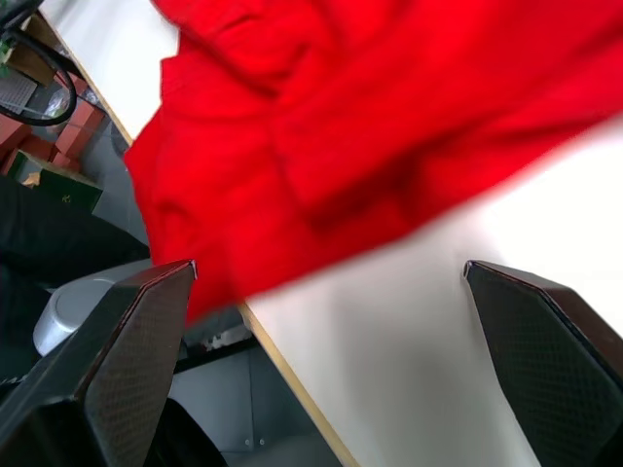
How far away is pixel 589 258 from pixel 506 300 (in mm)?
30

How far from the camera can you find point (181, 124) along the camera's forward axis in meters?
0.163

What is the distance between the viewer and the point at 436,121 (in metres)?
0.106

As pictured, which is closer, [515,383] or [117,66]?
[515,383]

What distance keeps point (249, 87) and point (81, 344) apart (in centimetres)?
12.3

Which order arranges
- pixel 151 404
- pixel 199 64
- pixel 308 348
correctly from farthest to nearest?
1. pixel 199 64
2. pixel 308 348
3. pixel 151 404

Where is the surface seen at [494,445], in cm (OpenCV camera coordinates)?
(4.4, 5.2, 9.1)

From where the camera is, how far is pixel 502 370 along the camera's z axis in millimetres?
84

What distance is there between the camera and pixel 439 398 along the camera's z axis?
0.332 feet

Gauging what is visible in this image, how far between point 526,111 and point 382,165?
40mm

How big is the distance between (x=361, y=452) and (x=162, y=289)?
0.248ft

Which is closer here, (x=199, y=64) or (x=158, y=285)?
(x=158, y=285)

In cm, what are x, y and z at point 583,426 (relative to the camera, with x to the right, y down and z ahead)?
(4.3, 3.1, 6.0)

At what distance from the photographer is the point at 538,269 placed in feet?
0.321

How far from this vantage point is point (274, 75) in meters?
0.148

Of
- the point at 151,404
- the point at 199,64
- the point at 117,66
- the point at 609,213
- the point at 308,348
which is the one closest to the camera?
the point at 151,404

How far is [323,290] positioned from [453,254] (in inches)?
1.70

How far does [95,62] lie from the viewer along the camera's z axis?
0.261 m

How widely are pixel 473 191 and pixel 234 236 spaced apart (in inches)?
3.24

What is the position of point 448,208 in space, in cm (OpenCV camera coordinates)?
(3.9, -0.6, 11.0)

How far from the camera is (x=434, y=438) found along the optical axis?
0.324 ft

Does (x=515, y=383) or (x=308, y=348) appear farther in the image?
(x=308, y=348)

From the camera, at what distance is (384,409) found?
0.358 feet
